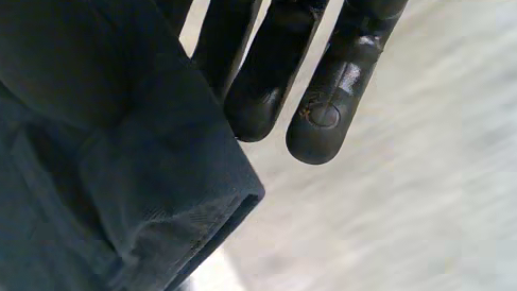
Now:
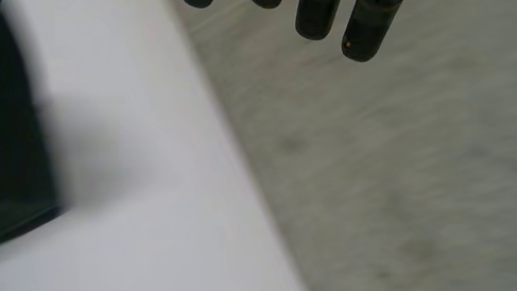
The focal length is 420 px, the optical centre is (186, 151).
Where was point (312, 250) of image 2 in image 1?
out of view
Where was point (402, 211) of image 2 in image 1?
out of view
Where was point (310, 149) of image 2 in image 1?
[292, 268]
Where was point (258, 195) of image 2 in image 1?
out of view
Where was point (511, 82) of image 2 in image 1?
[459, 199]
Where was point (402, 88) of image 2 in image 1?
[368, 208]
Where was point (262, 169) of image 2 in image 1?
[249, 289]
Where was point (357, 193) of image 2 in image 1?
out of view
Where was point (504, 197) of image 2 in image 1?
out of view
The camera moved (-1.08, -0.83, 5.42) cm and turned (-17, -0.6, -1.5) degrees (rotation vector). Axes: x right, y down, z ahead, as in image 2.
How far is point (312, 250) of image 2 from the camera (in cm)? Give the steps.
In image 1: out of view, so can't triangulate
Depth ≈ 56.8 cm
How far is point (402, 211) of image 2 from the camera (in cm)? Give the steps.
In image 1: out of view, so can't triangulate
Depth ≈ 51.8 cm
